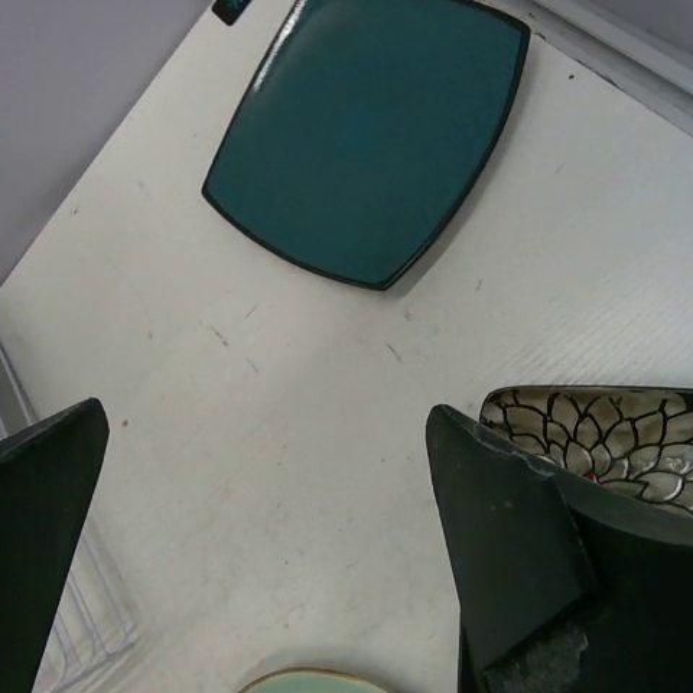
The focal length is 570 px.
Prompt: If the left half of the photo were blacked out, could you still see the part of the dish rack at (91, 631)?
Response: no

Prompt: Would cropping away the right half of the photo leave the part of the cream floral plate at (669, 448) in it?
Response: no

